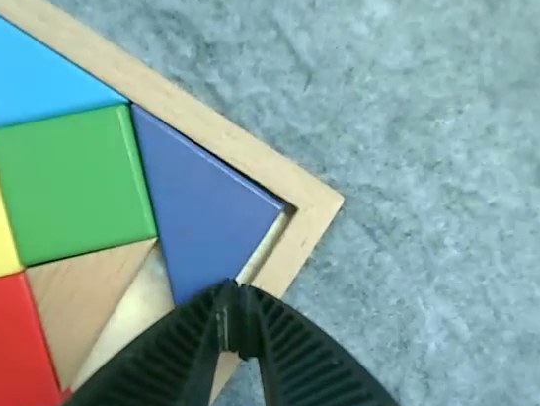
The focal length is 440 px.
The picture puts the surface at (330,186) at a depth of 13 cm.
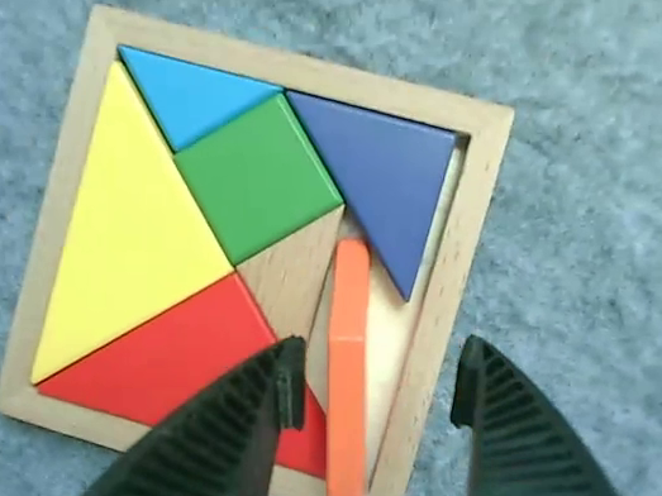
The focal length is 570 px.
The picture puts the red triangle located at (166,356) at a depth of 16 cm.
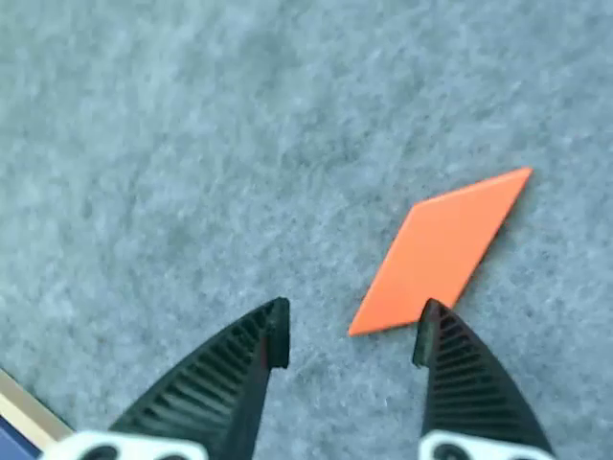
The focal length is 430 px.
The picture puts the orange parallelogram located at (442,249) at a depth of 13 cm.
